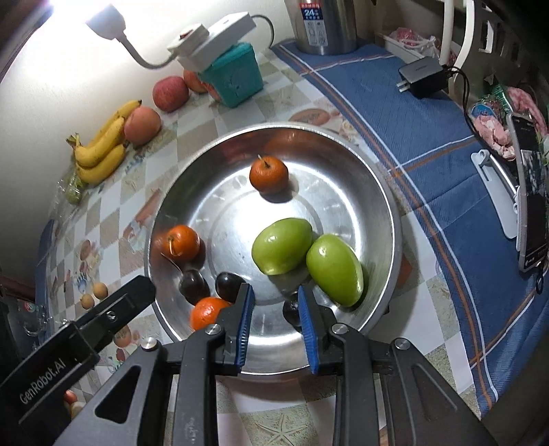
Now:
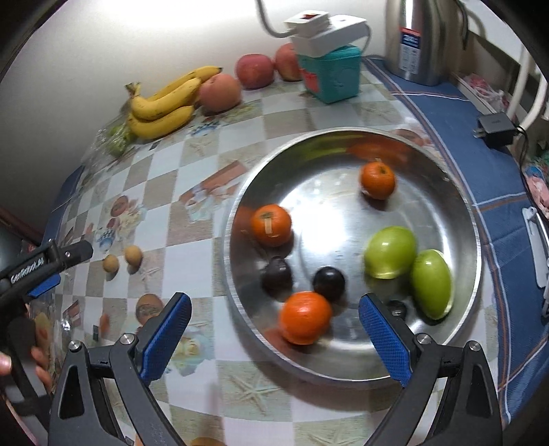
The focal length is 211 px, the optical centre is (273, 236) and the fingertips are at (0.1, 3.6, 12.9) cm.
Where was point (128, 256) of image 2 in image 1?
[95, 292]
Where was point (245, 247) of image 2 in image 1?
[165, 267]
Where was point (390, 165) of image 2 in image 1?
[288, 153]
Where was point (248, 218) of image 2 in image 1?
[162, 242]
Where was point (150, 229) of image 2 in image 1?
[108, 266]
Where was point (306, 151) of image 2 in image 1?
[204, 166]
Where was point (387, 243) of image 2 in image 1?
[267, 240]
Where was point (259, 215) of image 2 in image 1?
[167, 239]
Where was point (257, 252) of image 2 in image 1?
[177, 269]
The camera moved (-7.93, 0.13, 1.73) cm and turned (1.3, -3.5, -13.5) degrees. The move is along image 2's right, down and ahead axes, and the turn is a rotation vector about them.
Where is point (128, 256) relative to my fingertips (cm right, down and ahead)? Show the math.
In image 1: (95, 292)
Lens distortion: too large to triangulate
Depth by eye ≈ 21.3 cm
Right of the camera ≈ -17.7 cm
Down from the camera ≈ 2.4 cm
Offset = (right, down, depth) - fingertips = (-17.7, 2.4, 21.3) - (0.1, 3.6, 12.9) = (-17.8, -1.2, 8.4) cm
If I closed now, would that point be between the fingertips? no
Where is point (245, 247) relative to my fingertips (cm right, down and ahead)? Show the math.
In image 1: (165, 267)
Lens distortion: too large to triangulate
Depth by eye ≈ 18.4 cm
Right of the camera = (x - centre x) * depth / focal length = (245 - 273) * 18.4 / 211 = -2.4 cm
Down from the camera = (y - centre y) * depth / focal length = (247 - 236) * 18.4 / 211 = 1.0 cm
Offset = (right, down, depth) - fingertips = (-2.4, 1.0, 18.4) - (0.1, 3.6, 12.9) = (-2.5, -2.6, 5.5) cm
If I closed now, would that point be between the fingertips? no
